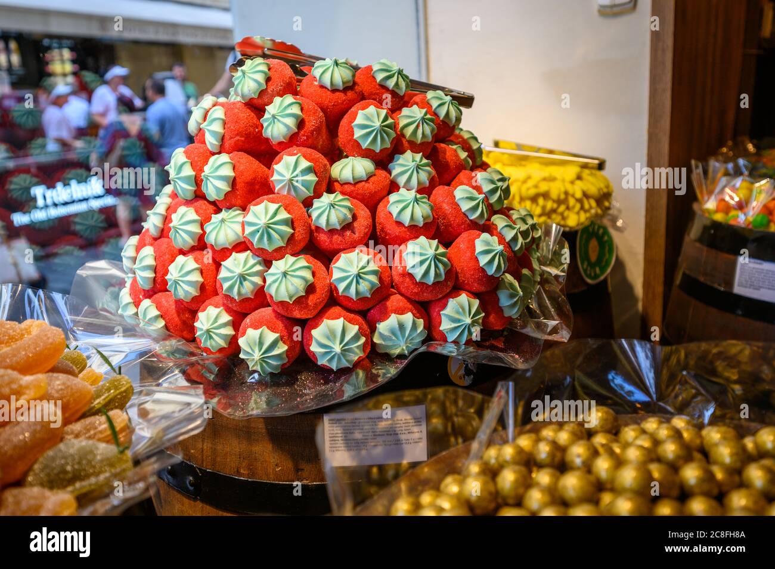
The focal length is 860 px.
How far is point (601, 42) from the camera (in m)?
1.349
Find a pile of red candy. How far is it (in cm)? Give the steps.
Pixel: (330, 225)
Endpoints: (126, 246), (529, 215)
Apparent size = √((529 - 126)² + (246 - 215)²) = 404 px
Physical size ≈ 36.2 cm
Depth = focal length × physical size / apparent size = 860 × 36.2 / 404 = 77.1 cm
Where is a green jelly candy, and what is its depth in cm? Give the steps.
Pixel: (79, 467)
Endpoints: (27, 473), (131, 460)
Apparent size = √((131 - 27)² + (473 - 460)²) = 105 px
Physical size ≈ 7.2 cm
Depth = focal length × physical size / apparent size = 860 × 7.2 / 105 = 59.0 cm
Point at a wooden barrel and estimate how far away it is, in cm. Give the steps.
Pixel: (274, 455)
Endpoints: (157, 504), (507, 368)
Apparent size = √((507 - 157)² + (504 - 368)²) = 375 px
Physical size ≈ 33.0 cm
Depth = focal length × physical size / apparent size = 860 × 33.0 / 375 = 75.7 cm
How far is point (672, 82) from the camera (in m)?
1.289
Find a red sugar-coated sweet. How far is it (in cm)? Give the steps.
Pixel: (240, 129)
Endpoints: (205, 116), (270, 144)
Apparent size = √((270 - 205)² + (144 - 116)²) = 71 px
Physical size ≈ 6.5 cm
Depth = focal length × physical size / apparent size = 860 × 6.5 / 71 = 78.7 cm
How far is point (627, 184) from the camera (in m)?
1.370
